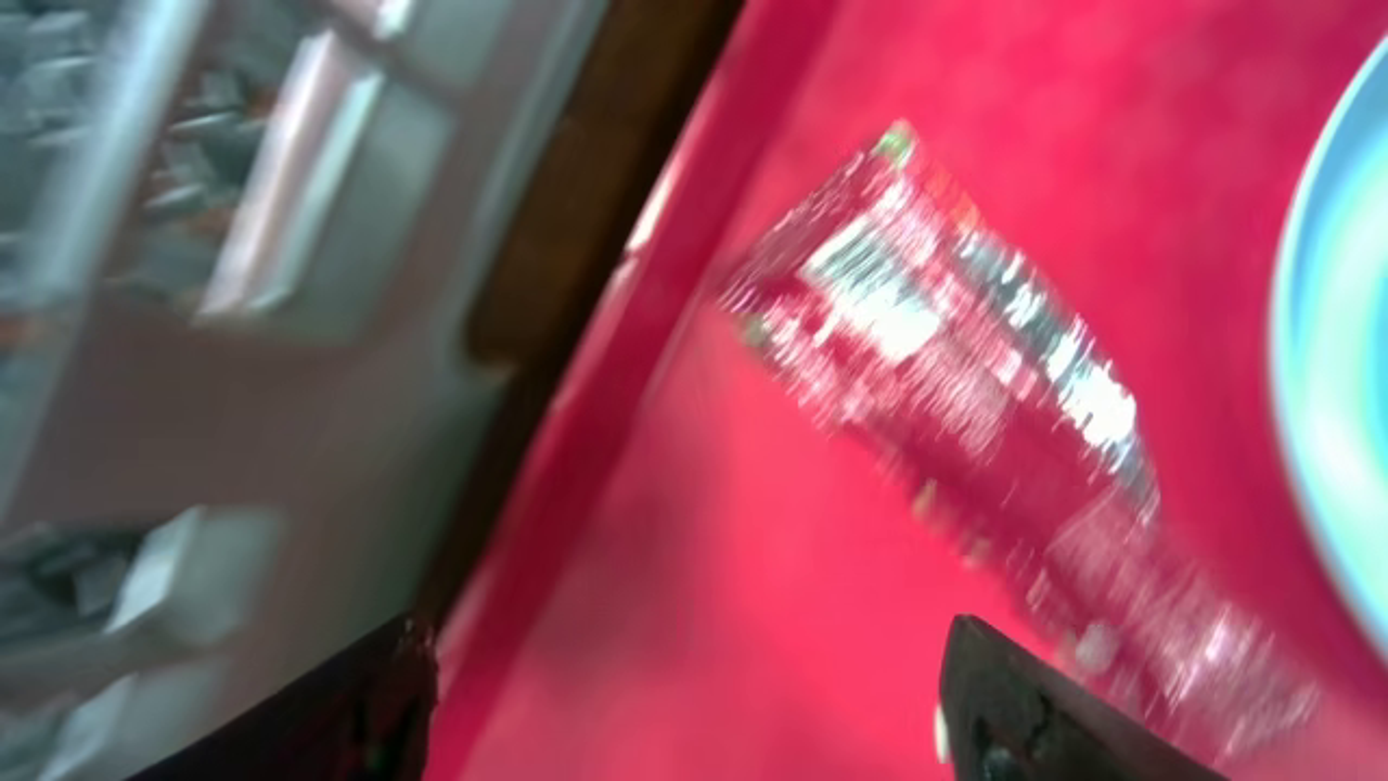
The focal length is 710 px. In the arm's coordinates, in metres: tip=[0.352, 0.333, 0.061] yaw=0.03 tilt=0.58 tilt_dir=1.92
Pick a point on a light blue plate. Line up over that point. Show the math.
Light blue plate: pixel (1332, 257)
Spot straight below the gripper: (748, 576)
Error right in the picture ≈ 0.113 m
Error up in the picture ≈ 0.065 m
Picture right, in the arm's axes = (cos(yaw), sin(yaw)) = (cos(0.03), sin(0.03)) = (1.000, 0.030)
Picture up, in the arm's axes = (-sin(yaw), cos(yaw)) = (-0.030, 1.000)
Move = error right × picture right + error up × picture up = 0.113 × (1.000, 0.030) + 0.065 × (-0.030, 1.000) = (0.111, 0.068) m
Target = tip + move = (0.352, 0.333) + (0.111, 0.068) = (0.463, 0.401) m
Distance to move = √(0.111² + 0.068²) = 0.130 m
Lined up already (within 0.02 m)? 0.130 ≥ 0.02, so no
